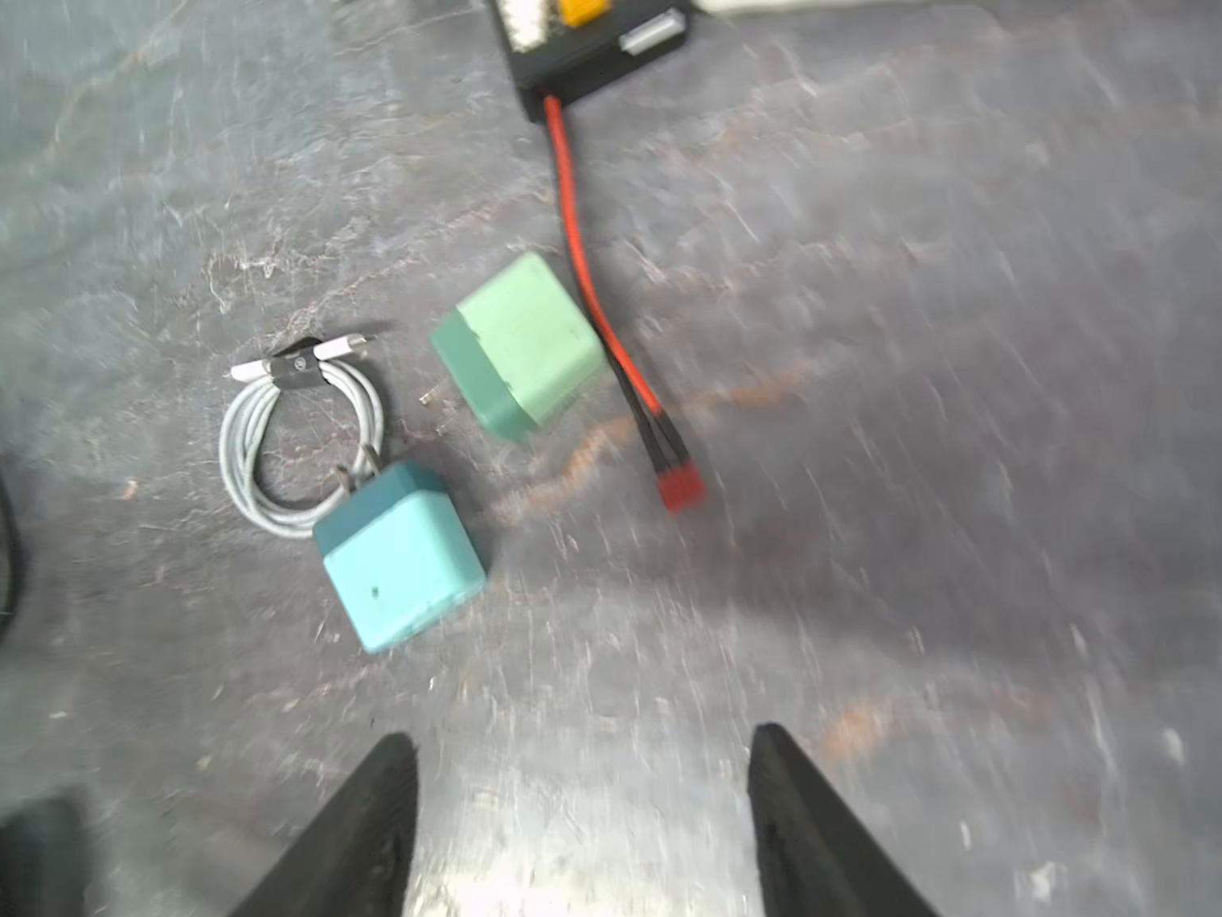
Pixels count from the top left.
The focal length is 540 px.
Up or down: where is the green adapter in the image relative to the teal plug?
up

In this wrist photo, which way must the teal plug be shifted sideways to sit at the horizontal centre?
right

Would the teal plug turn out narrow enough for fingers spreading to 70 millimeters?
yes

